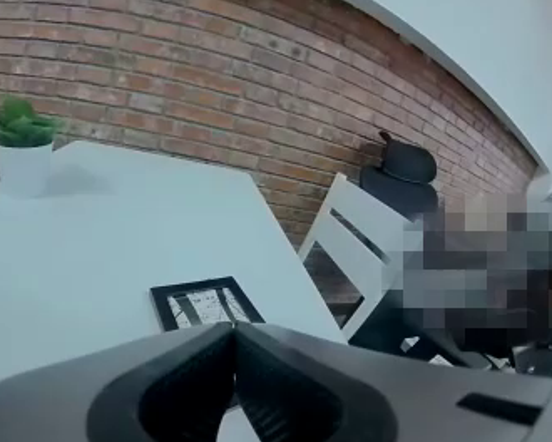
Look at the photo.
**Question:** How far away from the viewer does the surface at [32, 233] sit?
**Answer:** 260 mm

**Question:** Order the surface at [121, 179] and the surface at [419, 57] by distance to the camera: which is closest?
**Answer:** The surface at [121, 179]

**Question:** Give me the depth of the surface at [127, 17].
**Answer:** 528 mm

**Question:** Is the separation between the surface at [213, 297] and the camera under 750 mm? Reply YES or NO.
**Answer:** YES

**Question:** Distance of the surface at [434, 168] from the lens?
**Answer:** 996 mm

**Question:** does the camera sit more than 400 mm from the surface at [79, 25]
Reply YES or NO.
**Answer:** YES

